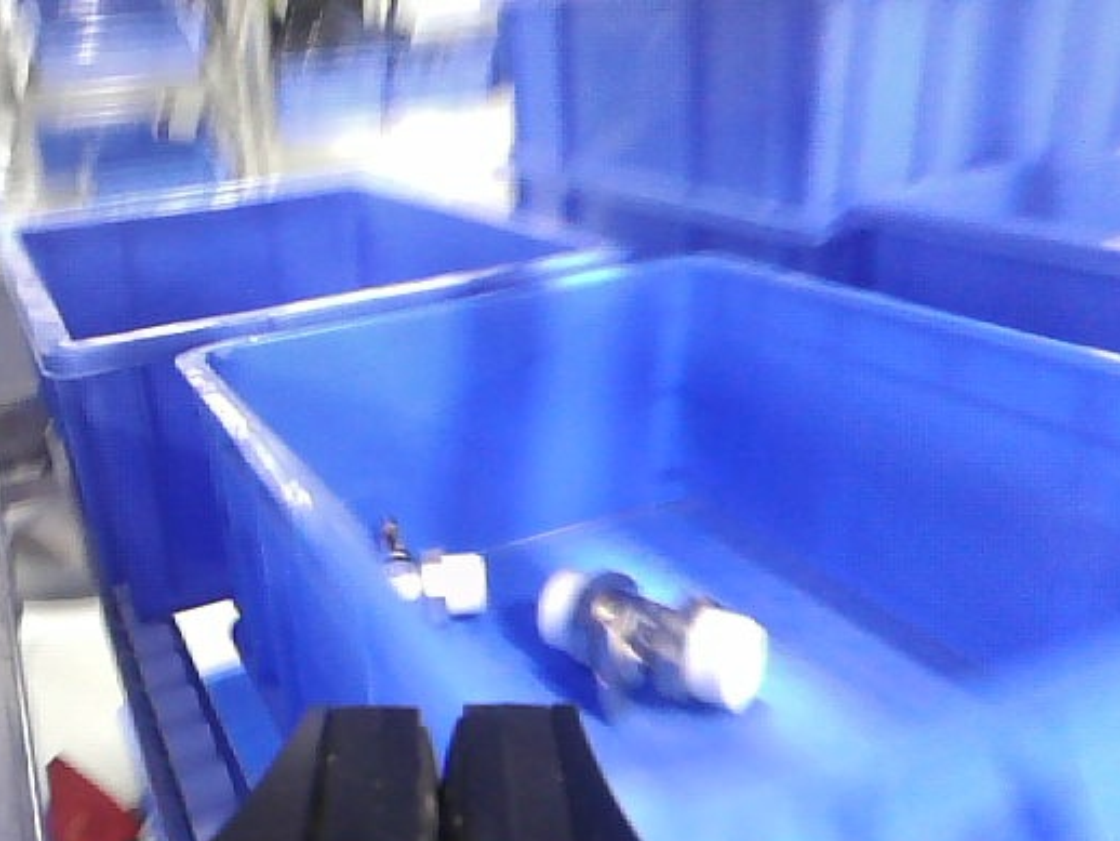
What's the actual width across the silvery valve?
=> 1.6 inches
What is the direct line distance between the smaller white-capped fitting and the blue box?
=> 10.0 inches
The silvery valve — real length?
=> 4.2 inches
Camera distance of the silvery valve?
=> 18.7 inches
